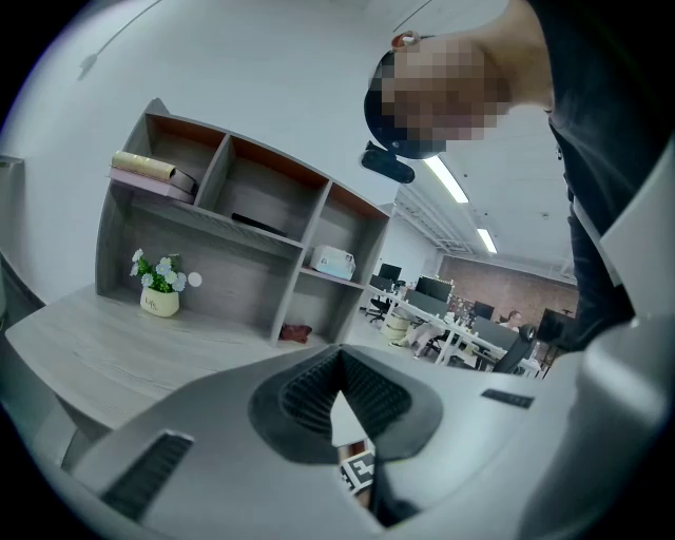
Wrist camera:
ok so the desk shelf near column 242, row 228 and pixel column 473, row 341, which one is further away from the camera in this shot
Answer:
Pixel column 473, row 341
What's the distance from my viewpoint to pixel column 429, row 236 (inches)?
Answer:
153.6 in
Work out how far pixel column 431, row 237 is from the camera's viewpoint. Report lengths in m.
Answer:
3.913 m
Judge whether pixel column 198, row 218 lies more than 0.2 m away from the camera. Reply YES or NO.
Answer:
YES
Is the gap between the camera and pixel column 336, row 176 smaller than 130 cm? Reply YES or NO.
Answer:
YES
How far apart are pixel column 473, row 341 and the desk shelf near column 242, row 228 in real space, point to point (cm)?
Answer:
230.0 cm
